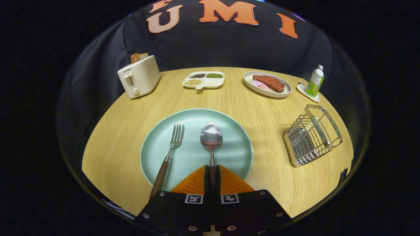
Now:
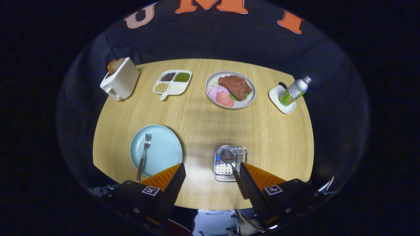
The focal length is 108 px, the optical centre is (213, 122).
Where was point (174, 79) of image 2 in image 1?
[206, 76]
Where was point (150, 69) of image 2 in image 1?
[172, 74]
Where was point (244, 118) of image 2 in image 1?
[291, 105]
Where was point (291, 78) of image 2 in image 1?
[304, 80]
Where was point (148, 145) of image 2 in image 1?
[178, 142]
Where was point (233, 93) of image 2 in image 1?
[271, 86]
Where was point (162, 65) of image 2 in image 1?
[185, 71]
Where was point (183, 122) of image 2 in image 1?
[231, 111]
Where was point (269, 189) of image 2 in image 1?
on the gripper
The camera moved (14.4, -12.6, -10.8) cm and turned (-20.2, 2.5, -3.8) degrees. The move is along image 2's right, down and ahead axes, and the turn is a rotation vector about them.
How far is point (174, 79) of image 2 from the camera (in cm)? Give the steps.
In image 1: (206, 76)
Lens distortion: too large to triangulate
Estimated depth ≈ 41.4 cm
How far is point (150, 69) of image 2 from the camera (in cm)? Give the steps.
In image 1: (172, 74)
Lens distortion: too large to triangulate
Estimated depth ≈ 47.3 cm
